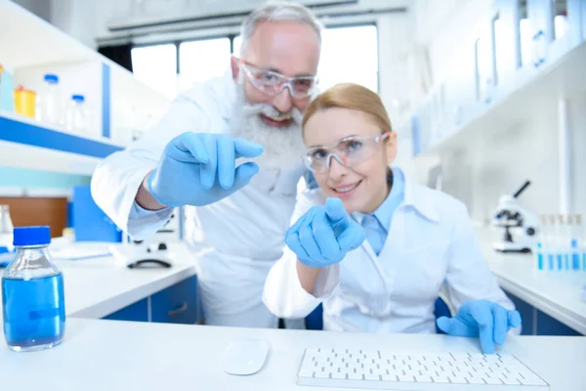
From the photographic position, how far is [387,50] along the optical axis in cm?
450

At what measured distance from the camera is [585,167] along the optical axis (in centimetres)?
173

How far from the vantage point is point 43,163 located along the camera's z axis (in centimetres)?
228

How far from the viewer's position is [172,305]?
157cm

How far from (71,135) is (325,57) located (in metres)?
1.36

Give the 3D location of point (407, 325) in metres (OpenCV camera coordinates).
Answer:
(0.33, 0.37, 1.10)

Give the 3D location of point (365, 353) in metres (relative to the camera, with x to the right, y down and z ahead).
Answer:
(0.13, 0.28, 0.68)

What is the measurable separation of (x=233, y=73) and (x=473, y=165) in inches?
96.6

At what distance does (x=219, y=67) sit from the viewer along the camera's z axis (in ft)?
15.0

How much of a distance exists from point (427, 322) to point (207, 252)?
850 mm

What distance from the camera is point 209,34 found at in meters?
4.80

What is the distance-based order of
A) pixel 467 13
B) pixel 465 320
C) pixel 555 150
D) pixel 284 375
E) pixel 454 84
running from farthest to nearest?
pixel 467 13
pixel 454 84
pixel 555 150
pixel 465 320
pixel 284 375

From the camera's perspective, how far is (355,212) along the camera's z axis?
1158 mm

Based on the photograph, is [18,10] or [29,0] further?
[29,0]

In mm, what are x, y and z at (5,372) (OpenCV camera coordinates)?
(-457, 281, 602)

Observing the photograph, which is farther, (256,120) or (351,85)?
(256,120)

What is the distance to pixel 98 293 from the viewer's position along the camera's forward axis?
1.07 meters

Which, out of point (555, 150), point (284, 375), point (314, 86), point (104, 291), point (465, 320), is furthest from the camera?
point (555, 150)

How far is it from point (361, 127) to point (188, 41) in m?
4.42

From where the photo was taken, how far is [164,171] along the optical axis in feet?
2.46

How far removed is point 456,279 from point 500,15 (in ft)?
4.53

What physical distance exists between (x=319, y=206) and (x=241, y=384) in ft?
1.09

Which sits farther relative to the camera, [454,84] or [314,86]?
[454,84]
